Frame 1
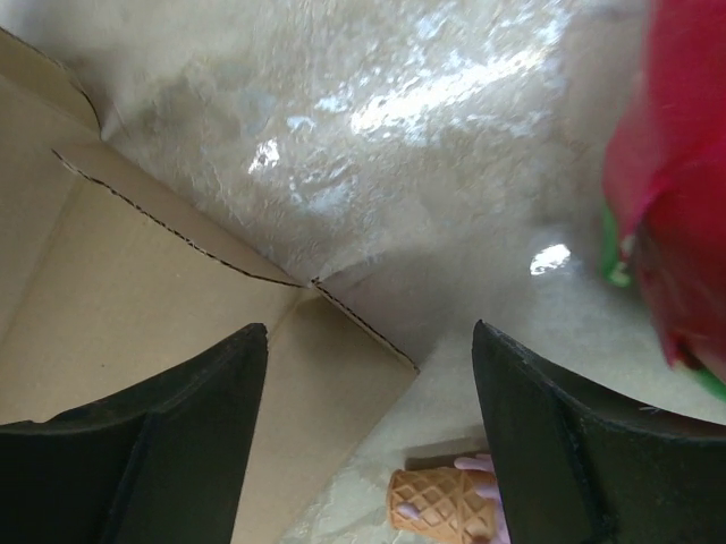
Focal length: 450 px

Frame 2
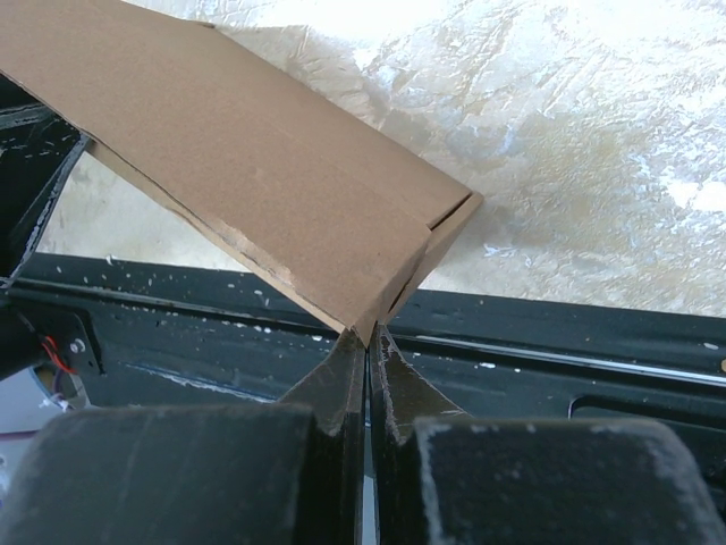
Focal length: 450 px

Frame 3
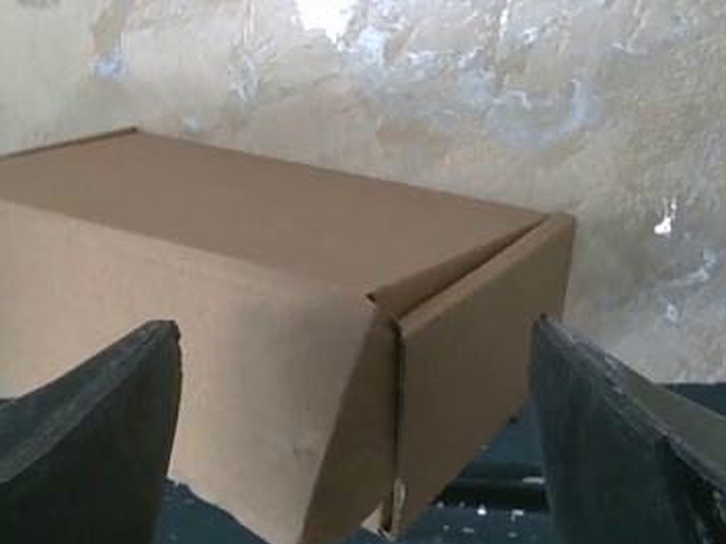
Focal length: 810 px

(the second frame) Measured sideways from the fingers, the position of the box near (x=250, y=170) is 4.0 cm left.
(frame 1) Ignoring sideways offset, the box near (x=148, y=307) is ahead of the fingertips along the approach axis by 2.0 cm.
